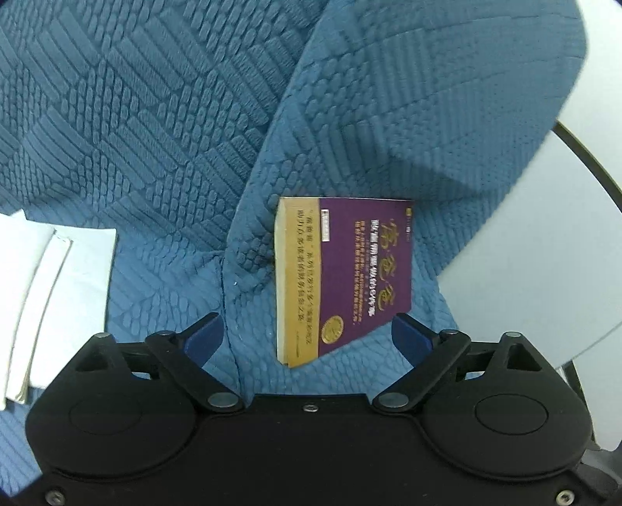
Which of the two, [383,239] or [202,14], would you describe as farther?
[383,239]

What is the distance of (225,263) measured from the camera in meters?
0.29

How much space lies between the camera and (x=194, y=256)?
0.939ft

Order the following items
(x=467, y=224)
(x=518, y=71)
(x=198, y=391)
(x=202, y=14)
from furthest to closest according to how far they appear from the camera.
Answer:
(x=467, y=224), (x=518, y=71), (x=202, y=14), (x=198, y=391)

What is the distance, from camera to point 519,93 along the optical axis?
23.0 centimetres

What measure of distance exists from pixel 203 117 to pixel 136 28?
0.10 metres

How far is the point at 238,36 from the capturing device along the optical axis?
0.547ft

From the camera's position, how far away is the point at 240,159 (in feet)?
0.80

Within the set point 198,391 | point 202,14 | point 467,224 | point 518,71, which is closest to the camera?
point 198,391

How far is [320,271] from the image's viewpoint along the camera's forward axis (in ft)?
0.87

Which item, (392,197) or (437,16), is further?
(392,197)

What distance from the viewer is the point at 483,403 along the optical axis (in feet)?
0.17

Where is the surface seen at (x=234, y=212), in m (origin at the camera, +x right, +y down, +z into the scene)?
(-0.078, -0.032, 0.278)

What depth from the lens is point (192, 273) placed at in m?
0.27

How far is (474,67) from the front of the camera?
203mm

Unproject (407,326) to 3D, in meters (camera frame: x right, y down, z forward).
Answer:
(0.041, 0.036, 0.116)

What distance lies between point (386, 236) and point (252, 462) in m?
0.30

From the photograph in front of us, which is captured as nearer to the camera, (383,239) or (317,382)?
(317,382)

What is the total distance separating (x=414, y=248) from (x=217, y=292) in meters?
0.28

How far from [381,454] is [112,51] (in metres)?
0.28

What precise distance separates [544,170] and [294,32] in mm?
455

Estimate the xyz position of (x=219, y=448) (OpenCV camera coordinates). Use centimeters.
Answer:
(-1.8, 3.9, 4.2)

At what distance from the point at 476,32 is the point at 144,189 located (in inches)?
13.91
